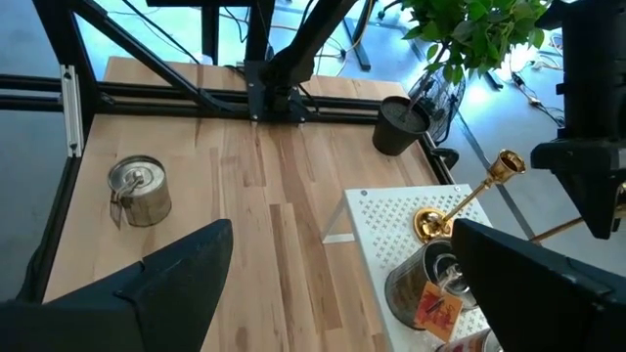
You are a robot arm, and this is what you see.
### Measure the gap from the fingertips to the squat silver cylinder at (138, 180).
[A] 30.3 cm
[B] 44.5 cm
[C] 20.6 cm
B

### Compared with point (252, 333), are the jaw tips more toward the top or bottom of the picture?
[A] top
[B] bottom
A

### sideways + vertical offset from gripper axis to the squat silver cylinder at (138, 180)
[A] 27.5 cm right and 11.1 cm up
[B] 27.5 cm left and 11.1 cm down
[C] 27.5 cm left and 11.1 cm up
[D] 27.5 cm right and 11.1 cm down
B

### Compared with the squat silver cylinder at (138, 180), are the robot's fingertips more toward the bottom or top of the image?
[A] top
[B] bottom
B

